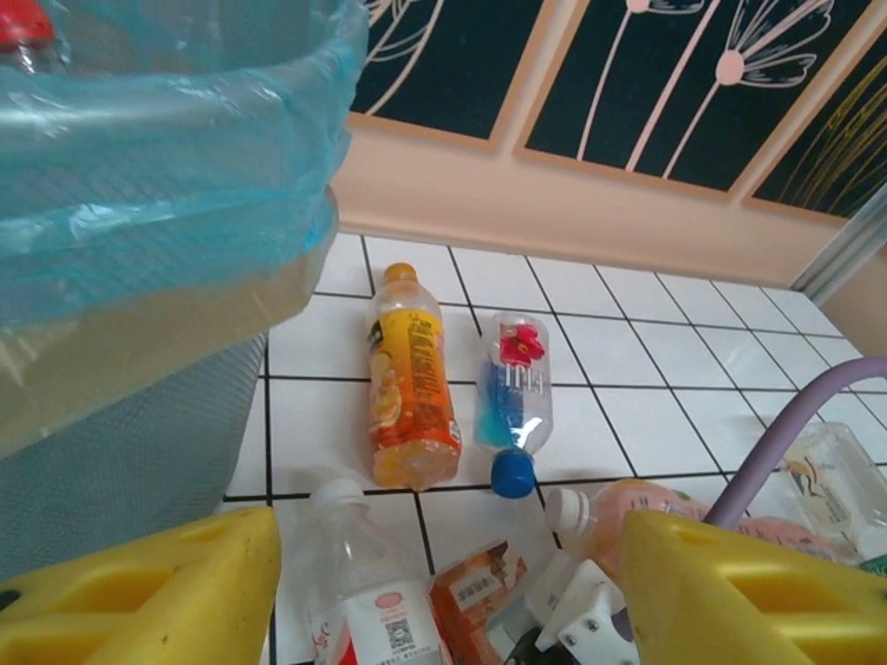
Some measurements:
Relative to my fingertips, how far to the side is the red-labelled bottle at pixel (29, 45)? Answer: Left by 7.7 inches
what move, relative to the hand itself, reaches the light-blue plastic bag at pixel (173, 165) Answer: Left by 2.4 inches, up by 2.1 inches, forward by 2.1 inches
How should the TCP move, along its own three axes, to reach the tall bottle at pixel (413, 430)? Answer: Left by 0.8 inches, down by 5.4 inches, forward by 8.6 inches
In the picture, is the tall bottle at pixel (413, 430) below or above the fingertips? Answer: Above
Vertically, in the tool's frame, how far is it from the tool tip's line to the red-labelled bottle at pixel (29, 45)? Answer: Up by 3.2 inches
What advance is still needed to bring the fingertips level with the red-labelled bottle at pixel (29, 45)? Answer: Roughly 8.6 inches
